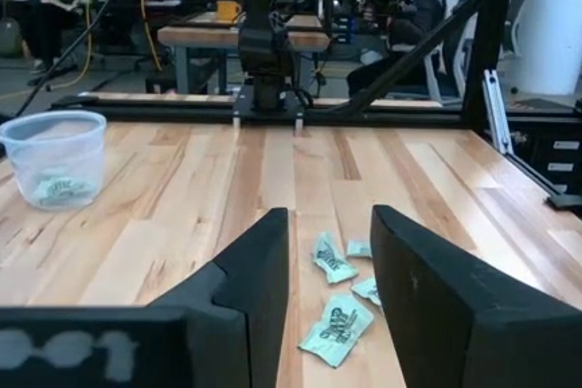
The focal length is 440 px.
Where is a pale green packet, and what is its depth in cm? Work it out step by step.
Pixel: (332, 338)
Edges: (322, 319), (356, 342)
Size in pixels = √((356 - 322)² + (342 - 319)²) = 41 px
Physical size ≈ 3.0 cm
Distance = focal length · physical size / size in pixels = 440 · 3.0 / 41 = 32.2 cm
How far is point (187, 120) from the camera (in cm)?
76.6
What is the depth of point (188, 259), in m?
0.40
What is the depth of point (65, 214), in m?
0.46
